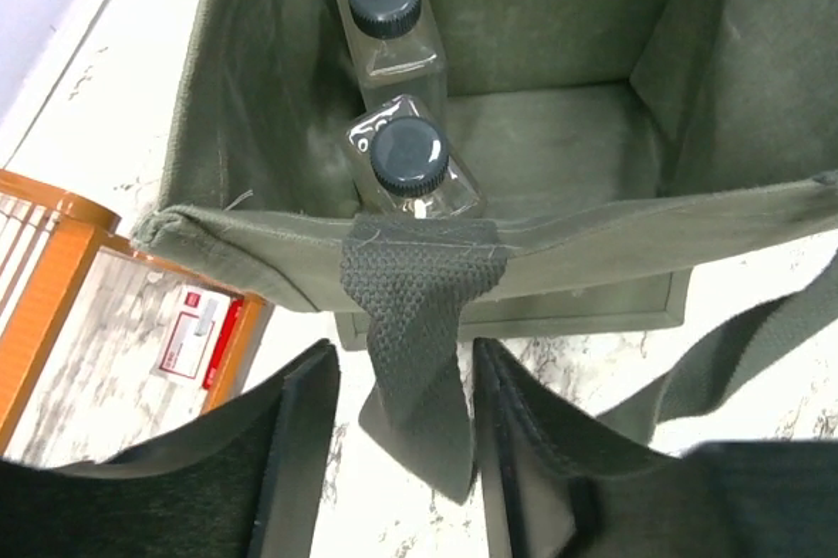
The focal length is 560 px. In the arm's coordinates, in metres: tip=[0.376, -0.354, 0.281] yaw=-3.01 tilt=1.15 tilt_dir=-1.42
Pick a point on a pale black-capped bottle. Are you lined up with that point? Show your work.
Pale black-capped bottle: at (384, 3)
Going straight down, the gripper lands at: (404, 350)
Offset right in the image ~ -0.018 m
Offset up in the image ~ 0.178 m
Image right, in the arm's axes = (cos(yaw), sin(yaw)) = (cos(-3.01), sin(-3.01)) = (-0.991, -0.131)
Image up, in the arm's axes = (-sin(yaw), cos(yaw)) = (0.131, -0.991)
Move = offset right * image right + offset up * image up = -0.018 * (-0.991, -0.131) + 0.178 * (0.131, -0.991) = (0.041, -0.174) m
Goal = tip + move = (0.376, -0.354) + (0.041, -0.174) = (0.417, -0.528) m
Distance to move = sqrt(0.041**2 + (-0.174)**2) = 0.179 m
Lined up (within 0.02 m)? 0.179 >= 0.02, so no
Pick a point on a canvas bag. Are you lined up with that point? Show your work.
Canvas bag: at (658, 93)
Going straight down, the gripper lands at: (404, 350)
Offset right in the image ~ 0.158 m
Offset up in the image ~ 0.205 m
Image right, in the arm's axes = (cos(yaw), sin(yaw)) = (cos(-3.01), sin(-3.01)) = (-0.991, -0.131)
Image up, in the arm's axes = (-sin(yaw), cos(yaw)) = (0.131, -0.991)
Move = offset right * image right + offset up * image up = 0.158 * (-0.991, -0.131) + 0.205 * (0.131, -0.991) = (-0.130, -0.224) m
Goal = tip + move = (0.376, -0.354) + (-0.130, -0.224) = (0.246, -0.578) m
Distance to move = sqrt((-0.130)**2 + (-0.224)**2) = 0.259 m
Lined up (within 0.02 m)? 0.259 >= 0.02, so no
